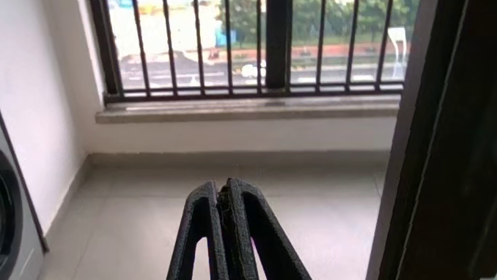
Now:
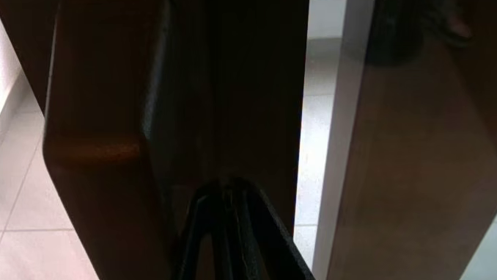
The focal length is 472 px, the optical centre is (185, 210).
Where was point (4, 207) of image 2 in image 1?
[66, 275]
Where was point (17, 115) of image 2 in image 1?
[76, 199]
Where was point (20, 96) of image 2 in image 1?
[81, 182]
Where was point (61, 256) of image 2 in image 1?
out of view
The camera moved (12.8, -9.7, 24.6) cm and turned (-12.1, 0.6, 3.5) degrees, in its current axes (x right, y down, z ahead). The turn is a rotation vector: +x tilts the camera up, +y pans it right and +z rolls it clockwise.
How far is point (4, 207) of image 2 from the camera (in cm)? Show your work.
In image 1: (66, 275)
Lens distortion: small
Without the rotation = (66, 275) rotated by (12.1, -0.6, -3.5) degrees = (63, 182)
Disparity in x = 63 - 4 = 59 px
Pixels from centre = 63 - 185 = -122 px
Depth = (focal length * move right - pixels from centre * move ahead) / disparity = (472 * 12.8 - (-122) * 24.6) / 59 = (6041.6 - (-3001.2)) / 59 = 9042.8 / 59 = 153.3 cm
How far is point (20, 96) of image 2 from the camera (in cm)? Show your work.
In image 1: (81, 182)
Lens distortion: small
Without the rotation = (81, 182) rotated by (12.1, -0.6, -3.5) degrees = (67, 86)
Disparity in x = 67 - 20 = 47 px
Pixels from centre = 67 - 185 = -118 px
Depth = (focal length * move right - pixels from centre * move ahead) / disparity = (472 * 12.8 - (-118) * 24.6) / 47 = (6041.6 - (-2902.8)) / 47 = 8944.4 / 47 = 190.3 cm
